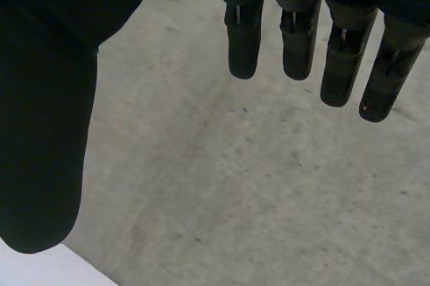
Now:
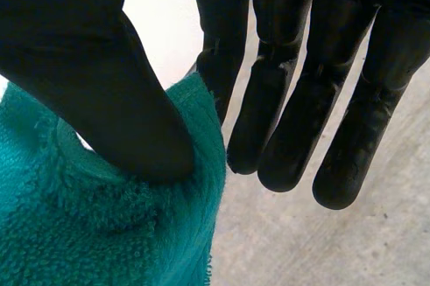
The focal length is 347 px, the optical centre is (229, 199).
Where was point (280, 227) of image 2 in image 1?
[139, 138]
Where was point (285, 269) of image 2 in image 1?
[149, 183]
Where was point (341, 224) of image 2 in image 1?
[203, 124]
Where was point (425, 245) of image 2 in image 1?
[283, 134]
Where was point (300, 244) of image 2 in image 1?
[163, 153]
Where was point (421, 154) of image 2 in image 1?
[273, 41]
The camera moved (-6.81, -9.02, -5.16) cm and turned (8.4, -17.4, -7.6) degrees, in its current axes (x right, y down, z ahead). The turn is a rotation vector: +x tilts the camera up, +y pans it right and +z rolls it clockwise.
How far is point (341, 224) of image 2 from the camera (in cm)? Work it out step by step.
In image 1: (203, 124)
Lens distortion: small
Corrected for the turn = (203, 124) rotated by (-8.4, 17.4, 7.6) degrees = (316, 179)
Disparity in y = 179 - 224 = -45 px
Pixels from centre = 179 - 199 = -20 px
Depth = (focal length · move down - pixels from centre · move ahead) / disparity = (347 · (-9.02) - (-20) · (-5.16)) / (-45) = (-3129.94 - 103.2) / (-45) = -3233.14 / (-45) = 71.8 cm
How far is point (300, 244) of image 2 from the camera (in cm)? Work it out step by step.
In image 1: (163, 153)
Lens distortion: small
Corrected for the turn = (163, 153) rotated by (-8.4, 17.4, 7.6) degrees = (273, 203)
Disparity in y = 203 - 244 = -41 px
Pixels from centre = 203 - 199 = 4 px
Depth = (focal length · move down - pixels from centre · move ahead) / disparity = (347 · (-9.02) - 4 · (-5.16)) / (-41) = (-3129.94 - (-20.64)) / (-41) = -3109.3 / (-41) = 75.8 cm
